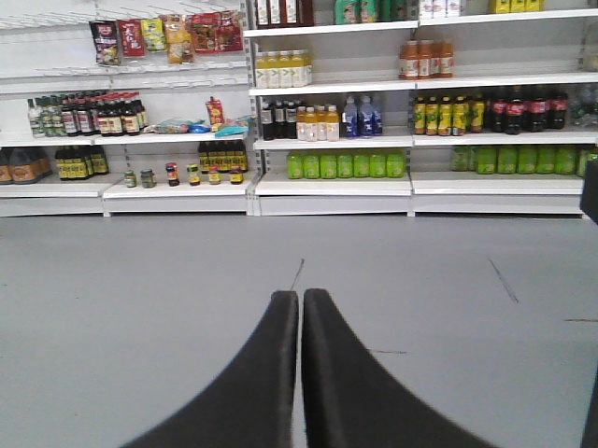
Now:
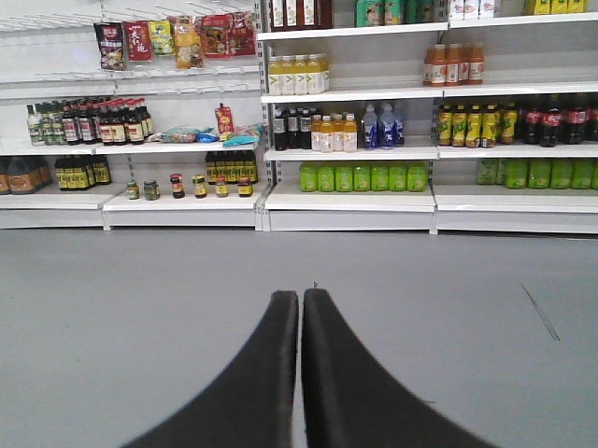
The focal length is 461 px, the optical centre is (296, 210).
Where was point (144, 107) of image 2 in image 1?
[139, 101]
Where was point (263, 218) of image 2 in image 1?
[254, 204]
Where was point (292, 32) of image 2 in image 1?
[276, 29]
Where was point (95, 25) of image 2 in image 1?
[91, 23]
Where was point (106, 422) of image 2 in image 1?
[117, 376]
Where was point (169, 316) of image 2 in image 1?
[168, 290]
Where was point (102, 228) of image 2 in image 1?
[102, 214]
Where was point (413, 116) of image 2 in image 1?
[390, 107]
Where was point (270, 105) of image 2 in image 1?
[258, 98]
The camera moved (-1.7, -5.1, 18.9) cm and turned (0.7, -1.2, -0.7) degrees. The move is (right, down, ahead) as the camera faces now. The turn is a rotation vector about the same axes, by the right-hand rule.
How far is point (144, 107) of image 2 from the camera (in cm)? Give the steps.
Match in image 1: (139, 101)
Lens distortion: small
Corrected for the turn = (139, 101) rotated by (-0.7, 1.2, 0.7) degrees = (151, 106)
Shift in x = 151 - 144 = 7 px, too small to triangulate
Depth ≈ 264.2 cm
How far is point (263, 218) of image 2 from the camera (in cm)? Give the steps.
Match in image 1: (254, 204)
Lens distortion: small
Corrected for the turn = (254, 204) rotated by (-0.7, 1.2, 0.7) degrees = (264, 209)
Shift in y = 209 - 218 = -9 px, too small to triangulate
Depth ≈ 247.0 cm
